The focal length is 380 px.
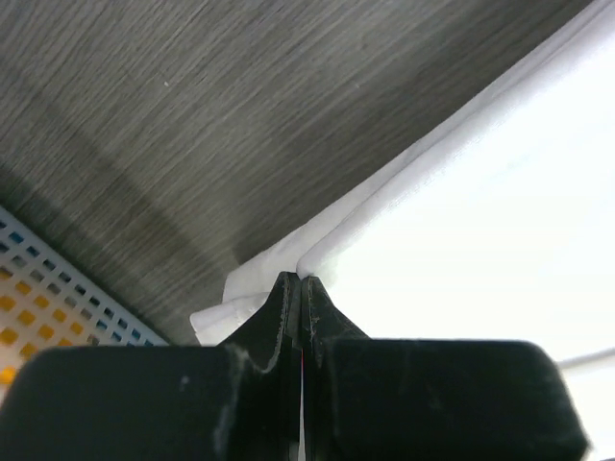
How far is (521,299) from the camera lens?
213 millimetres

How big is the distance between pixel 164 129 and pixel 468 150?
144 millimetres

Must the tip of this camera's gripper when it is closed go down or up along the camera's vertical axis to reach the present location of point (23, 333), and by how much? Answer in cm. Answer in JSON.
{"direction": "down", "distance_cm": 2.6}

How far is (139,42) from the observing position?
0.170 meters

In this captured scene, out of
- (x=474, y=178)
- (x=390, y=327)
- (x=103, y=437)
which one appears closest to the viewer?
(x=103, y=437)

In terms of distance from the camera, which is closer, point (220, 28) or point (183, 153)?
point (220, 28)

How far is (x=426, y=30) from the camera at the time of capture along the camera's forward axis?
162 millimetres

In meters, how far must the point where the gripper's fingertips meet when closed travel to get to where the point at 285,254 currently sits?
0.058

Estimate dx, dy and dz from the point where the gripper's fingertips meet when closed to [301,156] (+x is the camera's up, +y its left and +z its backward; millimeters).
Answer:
(57, 0, -44)

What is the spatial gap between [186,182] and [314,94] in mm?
83

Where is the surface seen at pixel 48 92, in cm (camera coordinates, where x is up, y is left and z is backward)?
(6.9, 12.8, -18.3)

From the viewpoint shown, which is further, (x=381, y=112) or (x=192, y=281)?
(x=192, y=281)

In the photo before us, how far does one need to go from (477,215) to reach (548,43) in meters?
0.074

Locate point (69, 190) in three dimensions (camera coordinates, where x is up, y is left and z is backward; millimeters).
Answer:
(23, 134, -209)

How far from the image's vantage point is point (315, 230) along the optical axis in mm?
199

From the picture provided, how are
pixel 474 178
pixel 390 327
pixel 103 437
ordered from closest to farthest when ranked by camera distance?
pixel 103 437, pixel 474 178, pixel 390 327

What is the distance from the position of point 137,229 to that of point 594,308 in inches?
10.63

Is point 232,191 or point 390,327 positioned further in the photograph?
point 390,327

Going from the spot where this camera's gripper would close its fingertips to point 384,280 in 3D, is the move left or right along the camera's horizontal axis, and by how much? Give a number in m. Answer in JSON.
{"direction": "right", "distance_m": 0.045}

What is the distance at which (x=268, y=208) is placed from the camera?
209mm

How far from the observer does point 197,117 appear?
0.611 ft

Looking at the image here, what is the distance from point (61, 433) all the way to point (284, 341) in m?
0.053

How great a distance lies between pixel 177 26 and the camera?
16.6 cm

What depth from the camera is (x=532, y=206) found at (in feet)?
0.574

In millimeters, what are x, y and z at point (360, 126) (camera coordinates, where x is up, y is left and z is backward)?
(52, -26, -184)

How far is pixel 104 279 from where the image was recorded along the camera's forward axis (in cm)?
23.9

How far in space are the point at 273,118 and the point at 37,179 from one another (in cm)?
13.7
